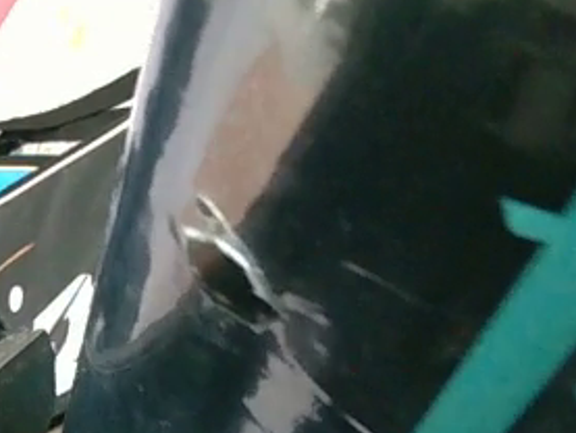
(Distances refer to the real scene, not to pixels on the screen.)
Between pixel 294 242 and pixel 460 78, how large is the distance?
19mm

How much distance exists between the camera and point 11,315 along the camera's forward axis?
22.22 inches

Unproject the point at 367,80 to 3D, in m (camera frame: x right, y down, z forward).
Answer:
(0.006, -0.009, 0.063)

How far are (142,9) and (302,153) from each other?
521 mm

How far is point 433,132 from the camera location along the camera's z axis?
6.2 centimetres

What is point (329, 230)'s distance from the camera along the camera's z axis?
0.067 metres

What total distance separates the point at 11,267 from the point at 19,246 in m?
0.015

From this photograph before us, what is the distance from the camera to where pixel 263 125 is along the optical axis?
0.069 metres

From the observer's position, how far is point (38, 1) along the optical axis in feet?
2.300

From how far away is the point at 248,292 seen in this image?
0.074m

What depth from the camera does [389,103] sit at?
62mm

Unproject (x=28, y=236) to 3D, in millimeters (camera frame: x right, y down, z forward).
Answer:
(-164, 13, 567)

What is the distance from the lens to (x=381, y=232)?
0.213 feet

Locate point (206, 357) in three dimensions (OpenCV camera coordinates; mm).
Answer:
(-7, 13, 80)

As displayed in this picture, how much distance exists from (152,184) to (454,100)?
3.0 cm

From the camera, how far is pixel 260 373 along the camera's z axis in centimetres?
7.6

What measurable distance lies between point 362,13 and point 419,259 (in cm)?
1.8
